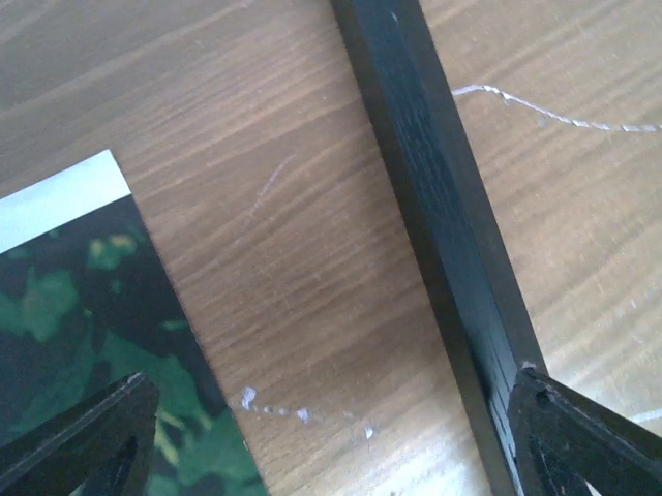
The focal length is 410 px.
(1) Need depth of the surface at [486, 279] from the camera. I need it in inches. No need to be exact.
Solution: About 4 in.
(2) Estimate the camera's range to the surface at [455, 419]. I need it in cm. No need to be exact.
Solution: The surface at [455, 419] sits about 13 cm away.
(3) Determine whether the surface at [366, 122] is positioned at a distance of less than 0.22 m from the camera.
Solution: Yes.
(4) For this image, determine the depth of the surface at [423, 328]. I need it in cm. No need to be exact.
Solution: The surface at [423, 328] sits about 13 cm away.
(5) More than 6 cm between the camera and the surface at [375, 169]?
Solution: Yes.
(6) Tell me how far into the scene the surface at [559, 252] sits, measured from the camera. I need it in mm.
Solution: Maybe 133 mm.
